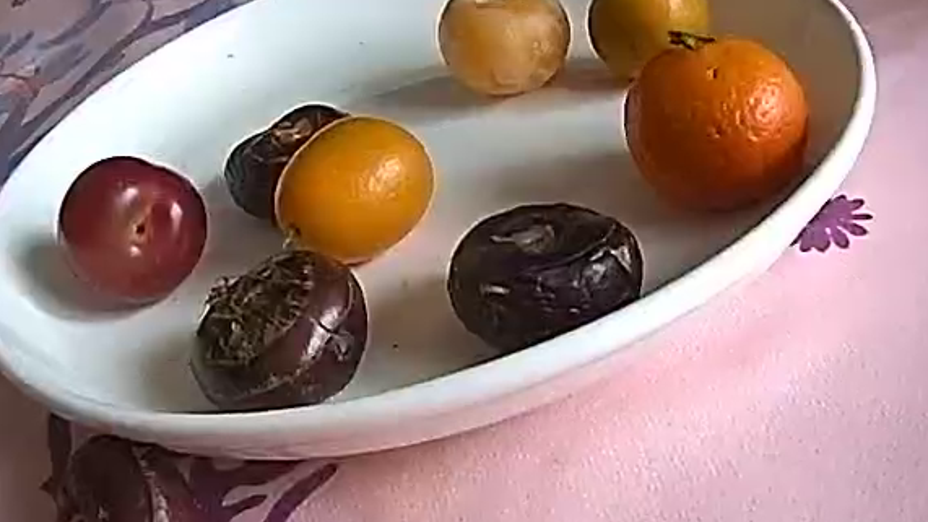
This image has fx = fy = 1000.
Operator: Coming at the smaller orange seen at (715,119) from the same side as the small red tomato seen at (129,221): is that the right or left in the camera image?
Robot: Left
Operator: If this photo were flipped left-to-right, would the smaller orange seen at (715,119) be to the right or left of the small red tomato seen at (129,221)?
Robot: Left
